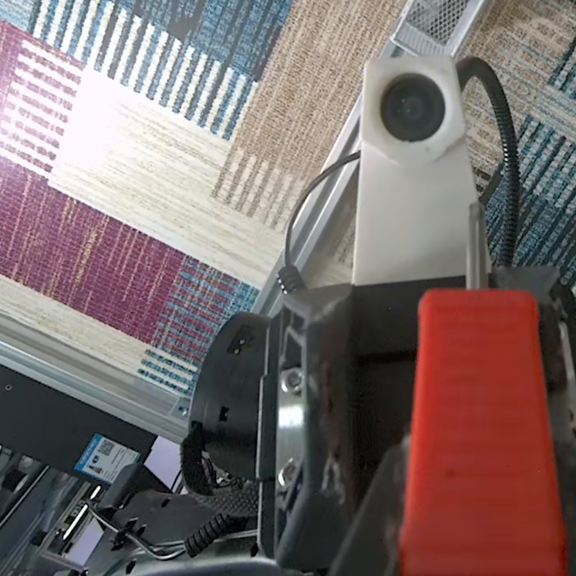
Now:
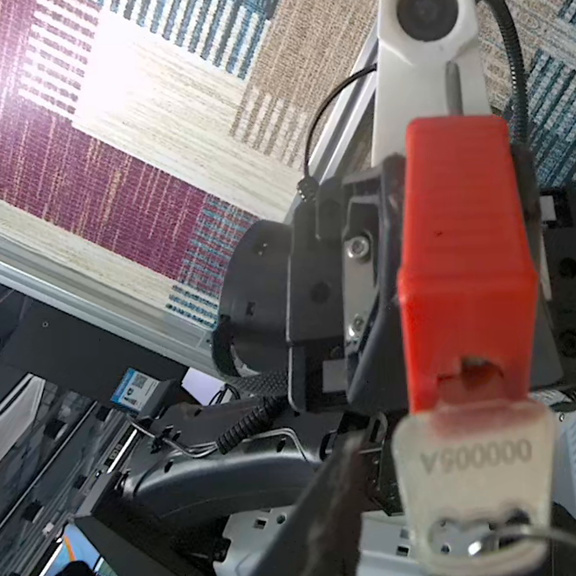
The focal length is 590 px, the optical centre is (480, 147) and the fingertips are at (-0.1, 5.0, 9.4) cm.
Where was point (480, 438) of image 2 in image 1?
out of view
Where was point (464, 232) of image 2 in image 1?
[482, 473]
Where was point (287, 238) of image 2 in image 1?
[263, 337]
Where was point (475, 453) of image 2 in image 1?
out of view
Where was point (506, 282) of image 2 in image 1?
[533, 559]
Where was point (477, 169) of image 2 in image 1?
[500, 373]
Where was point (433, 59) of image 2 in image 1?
[418, 159]
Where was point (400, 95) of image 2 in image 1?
[384, 191]
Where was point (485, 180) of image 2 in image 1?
[509, 391]
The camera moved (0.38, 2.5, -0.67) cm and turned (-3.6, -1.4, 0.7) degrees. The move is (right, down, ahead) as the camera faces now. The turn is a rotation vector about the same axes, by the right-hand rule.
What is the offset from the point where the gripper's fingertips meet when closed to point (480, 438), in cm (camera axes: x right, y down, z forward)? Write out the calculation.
In image 1: out of view, so can't triangulate
Depth by eye: about 8.6 cm
Right of the camera: about 0.0 cm
Down from the camera: about 4.0 cm
From the fingertips = (right, down, depth) - fingertips = (0.0, 4.0, 8.6) - (-0.1, 5.0, 9.4) = (0.1, -1.0, -0.8) cm
Would the fingertips close on that exact spot? maybe
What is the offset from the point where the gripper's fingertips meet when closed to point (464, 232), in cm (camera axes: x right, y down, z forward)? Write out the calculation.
In image 1: (482, 473)
Lens distortion: small
Without the rotation = (482, 473) rotated by (3.6, 1.4, -0.7) degrees = (500, 426)
Parallax in y = 426 - 232 = 194 px
Pixels from centre = 426 - 147 = 279 px
Depth = (focal length * move down - pixels from centre * move ahead) / parallax = (590 * 2.5 - 279 * (-0.67)) / 194 = (1475 - (-186.93)) / 194 = 1661.93 / 194 = 8.6 cm
Right of the camera = (x - centre x) * depth / focal length = (464 - 480) * 8.6 / 590 = -0.2 cm
Down from the camera = (y - centre y) * depth / focal length = (232 - 147) * 8.6 / 590 = 1.2 cm
From the fingertips = (right, down, depth) - fingertips = (-0.2, 1.2, 8.6) - (-0.1, 5.0, 9.4) = (-0.1, -3.8, -0.8) cm
Would the fingertips close on that exact spot? no
